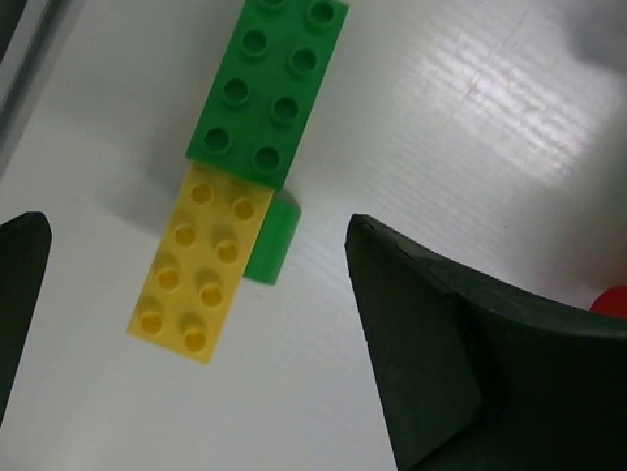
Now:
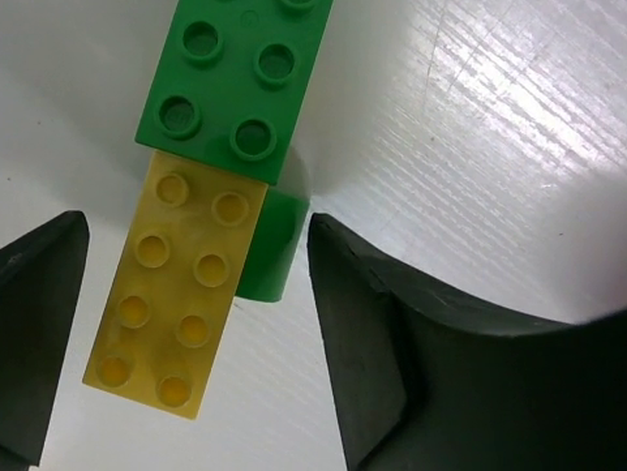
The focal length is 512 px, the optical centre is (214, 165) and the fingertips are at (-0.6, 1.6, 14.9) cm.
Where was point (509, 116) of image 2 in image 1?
[455, 136]
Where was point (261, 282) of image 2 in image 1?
[264, 267]
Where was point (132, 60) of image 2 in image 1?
[172, 105]
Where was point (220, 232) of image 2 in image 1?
[236, 225]
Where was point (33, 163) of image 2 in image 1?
[92, 185]
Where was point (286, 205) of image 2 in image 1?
[285, 210]
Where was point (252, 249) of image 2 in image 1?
[258, 240]
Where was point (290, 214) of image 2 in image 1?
[287, 217]
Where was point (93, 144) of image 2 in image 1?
[140, 168]
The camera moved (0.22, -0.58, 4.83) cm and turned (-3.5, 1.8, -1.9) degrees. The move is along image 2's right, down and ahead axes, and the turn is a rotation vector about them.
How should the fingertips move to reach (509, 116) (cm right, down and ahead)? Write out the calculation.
Same point in image 1: (455, 136)
Lens distortion: small
With the camera's turn undone = (455, 136) rotated by (3.5, -1.8, 1.9) degrees = (438, 113)
Parallax in x = 438 − 509 = -71 px
Pixels from centre = 438 − 214 = 224 px
Depth = (focal length × move right − pixels from centre × move ahead) / parallax = (512 × 0.22 − 224 × 4.83) / (-71) = (112.64 − 1081.92) / (-71) = -969.28 / (-71) = 13.7 cm
Right of the camera = (x − centre x) × depth / focal length = (509 − 214) × 13.7 / 512 = 7.9 cm
Down from the camera = (y − centre y) × depth / focal length = (116 − 165) × 13.7 / 512 = -1.3 cm
From the fingertips = (right, down, depth) − fingertips = (7.9, -1.3, 13.7) − (-0.6, 1.6, 14.9) = (8.5, -2.9, -1.2) cm
If I closed now, would that point be between the fingertips? no
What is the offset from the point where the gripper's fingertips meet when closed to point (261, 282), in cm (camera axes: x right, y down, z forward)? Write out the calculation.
Same point in image 1: (264, 267)
Lens distortion: small
With the camera's turn undone = (264, 267) rotated by (3.5, -1.8, 1.9) degrees = (245, 236)
Parallax in y = 236 − 282 = -46 px
Pixels from centre = 236 − 165 = 71 px
Depth = (focal length × move down − pixels from centre × move ahead) / parallax = (512 × (-0.58) − 71 × 4.83) / (-46) = (-296.96 − 342.93) / (-46) = -639.89 / (-46) = 13.9 cm
Right of the camera = (x − centre x) × depth / focal length = (261 − 214) × 13.9 / 512 = 1.3 cm
Down from the camera = (y − centre y) × depth / focal length = (282 − 165) × 13.9 / 512 = 3.2 cm
From the fingertips = (right, down, depth) − fingertips = (1.3, 3.2, 13.9) − (-0.6, 1.6, 14.9) = (1.9, 1.6, -1.0) cm
If I closed now, would that point be between the fingertips? yes
